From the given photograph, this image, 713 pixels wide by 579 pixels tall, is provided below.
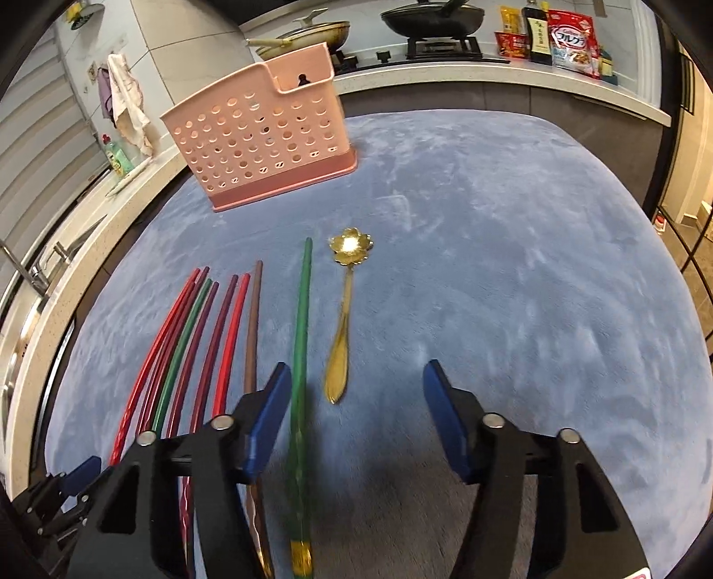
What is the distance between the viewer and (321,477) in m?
0.111

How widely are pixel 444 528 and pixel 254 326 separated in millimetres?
160

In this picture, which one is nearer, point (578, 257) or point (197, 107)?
point (578, 257)

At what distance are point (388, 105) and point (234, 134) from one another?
18.50 inches

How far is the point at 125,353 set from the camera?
0.192 m

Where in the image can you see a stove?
(444, 49)

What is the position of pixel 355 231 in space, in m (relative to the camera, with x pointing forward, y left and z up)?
(0.191, 0.002, 0.048)

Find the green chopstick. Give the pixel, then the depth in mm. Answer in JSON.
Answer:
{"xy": [301, 321], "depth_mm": 165}

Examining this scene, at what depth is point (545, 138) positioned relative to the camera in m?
0.254

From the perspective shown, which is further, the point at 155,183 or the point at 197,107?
the point at 155,183

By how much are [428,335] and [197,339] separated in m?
0.160

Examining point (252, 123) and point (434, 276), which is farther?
point (252, 123)

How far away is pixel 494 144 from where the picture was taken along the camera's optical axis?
25.6cm

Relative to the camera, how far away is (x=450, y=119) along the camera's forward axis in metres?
0.328

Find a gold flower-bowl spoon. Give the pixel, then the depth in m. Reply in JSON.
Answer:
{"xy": [343, 321], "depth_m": 0.161}

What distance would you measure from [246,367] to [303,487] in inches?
3.06

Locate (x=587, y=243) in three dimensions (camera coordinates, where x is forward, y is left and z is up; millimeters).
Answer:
(150, -170, 41)

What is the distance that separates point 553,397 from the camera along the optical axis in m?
0.105

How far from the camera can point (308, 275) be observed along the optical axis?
0.189 metres

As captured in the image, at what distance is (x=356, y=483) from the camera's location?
4.20 inches
